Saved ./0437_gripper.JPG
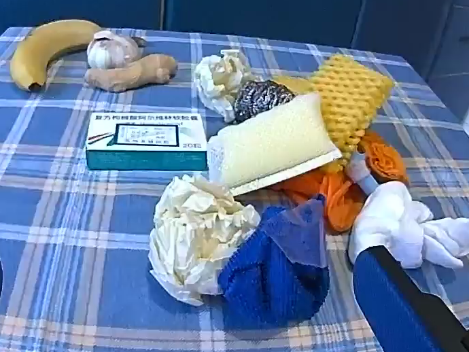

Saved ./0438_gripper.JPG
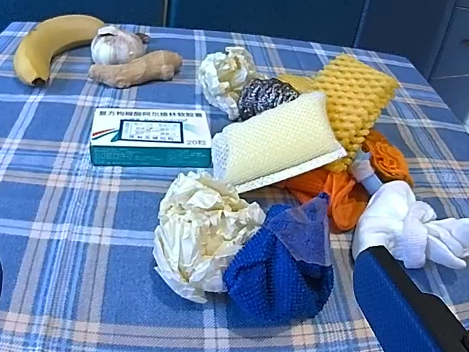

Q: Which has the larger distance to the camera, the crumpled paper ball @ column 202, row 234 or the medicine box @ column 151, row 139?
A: the medicine box
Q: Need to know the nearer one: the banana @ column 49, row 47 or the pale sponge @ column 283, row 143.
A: the pale sponge
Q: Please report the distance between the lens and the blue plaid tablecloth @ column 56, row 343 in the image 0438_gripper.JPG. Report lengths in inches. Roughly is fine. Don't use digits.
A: seven inches
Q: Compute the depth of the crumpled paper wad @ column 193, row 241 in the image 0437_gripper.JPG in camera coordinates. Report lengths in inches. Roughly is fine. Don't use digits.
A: eight inches
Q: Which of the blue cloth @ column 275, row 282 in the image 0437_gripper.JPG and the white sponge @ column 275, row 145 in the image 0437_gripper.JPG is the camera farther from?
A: the white sponge
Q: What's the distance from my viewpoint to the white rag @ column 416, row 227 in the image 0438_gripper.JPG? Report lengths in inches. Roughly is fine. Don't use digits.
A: nine inches
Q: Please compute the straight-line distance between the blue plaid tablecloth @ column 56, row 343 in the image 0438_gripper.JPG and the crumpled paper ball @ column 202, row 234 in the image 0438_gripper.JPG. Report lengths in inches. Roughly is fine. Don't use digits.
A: four inches
